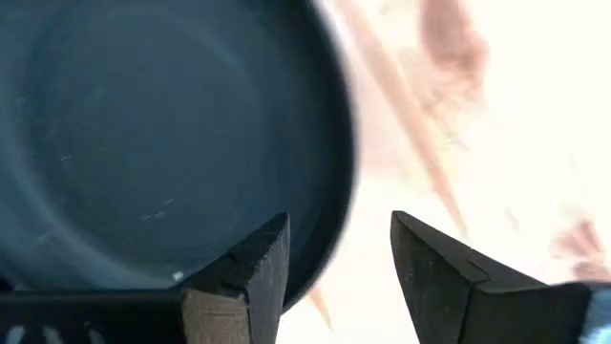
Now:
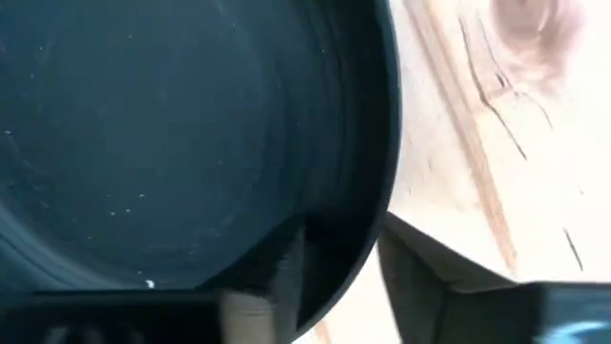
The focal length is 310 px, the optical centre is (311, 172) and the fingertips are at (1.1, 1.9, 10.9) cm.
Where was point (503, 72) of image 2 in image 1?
[436, 87]
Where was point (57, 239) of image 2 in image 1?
[102, 241]
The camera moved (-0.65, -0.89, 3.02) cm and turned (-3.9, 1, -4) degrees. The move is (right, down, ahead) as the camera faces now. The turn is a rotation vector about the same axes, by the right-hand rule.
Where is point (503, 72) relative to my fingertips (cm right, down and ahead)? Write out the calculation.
In image 1: (436, 87)
Lens distortion: small
With the camera's turn undone = (436, 87) rotated by (3.9, -1, 4) degrees = (439, 74)
Disparity in x = 439 − 503 = -64 px
Pixels from centre = 439 − 311 = 128 px
Depth = (focal length × move right − pixels from centre × move ahead) ÷ disparity = (310 × (-0.65) − 128 × 3.02) ÷ (-64) = (-201.5 − 386.56) ÷ (-64) = -588.06 ÷ (-64) = 9.2 cm
Right of the camera = (x − centre x) × depth ÷ focal length = (503 − 311) × 9.2 ÷ 310 = 5.7 cm
Down from the camera = (y − centre y) × depth ÷ focal length = (72 − 172) × 9.2 ÷ 310 = -3.0 cm
From the fingertips = (right, down, depth) − fingertips = (5.7, -3.0, 9.2) − (1.1, 1.9, 10.9) = (4.6, -4.9, -1.7) cm
Between the fingers? no
